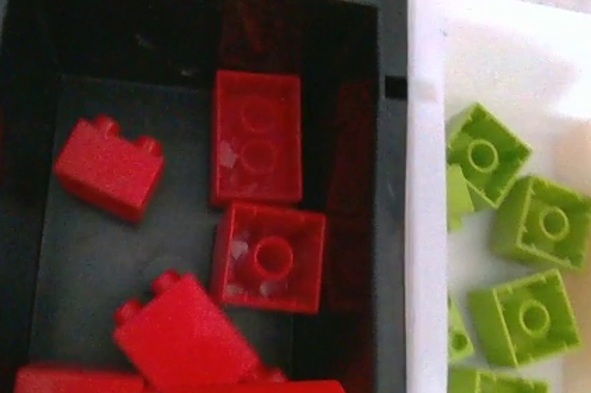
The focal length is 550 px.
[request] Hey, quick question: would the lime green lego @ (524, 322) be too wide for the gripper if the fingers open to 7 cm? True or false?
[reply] False
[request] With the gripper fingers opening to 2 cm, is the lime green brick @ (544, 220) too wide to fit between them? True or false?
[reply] True
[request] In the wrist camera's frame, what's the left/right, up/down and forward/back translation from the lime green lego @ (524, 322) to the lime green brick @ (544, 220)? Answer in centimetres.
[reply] 1.3 to the right / 4.1 up / 0.9 forward
